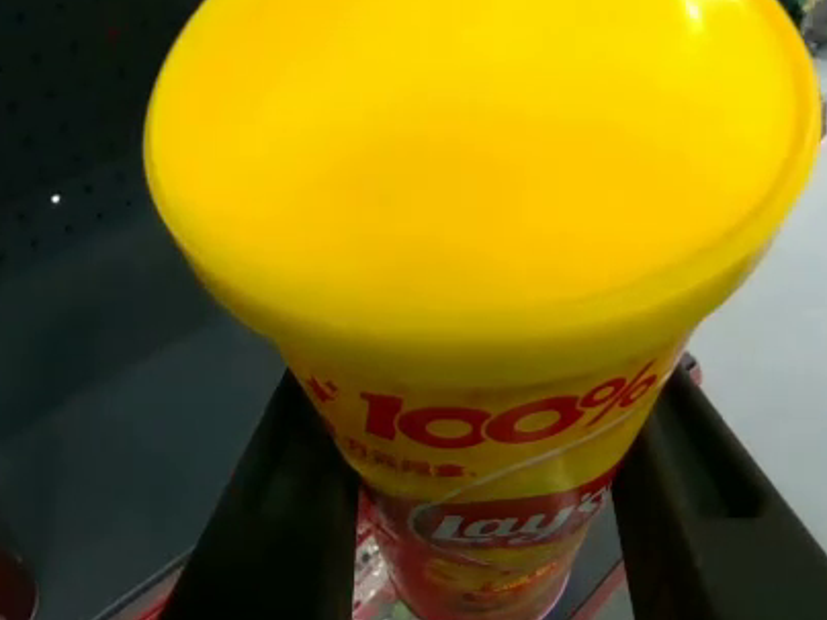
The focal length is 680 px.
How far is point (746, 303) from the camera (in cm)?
189.7
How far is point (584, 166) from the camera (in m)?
0.06
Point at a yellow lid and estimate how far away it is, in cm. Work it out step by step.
Position in the image: (475, 146)
Edge pixels: (148, 167), (809, 167)
Apparent span = 809 - 148 = 661 px
Actual span ≈ 5.8 cm
Depth = focal length × actual span / apparent span = 680 × 5.8 / 661 = 6.0 cm
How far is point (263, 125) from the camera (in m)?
0.06
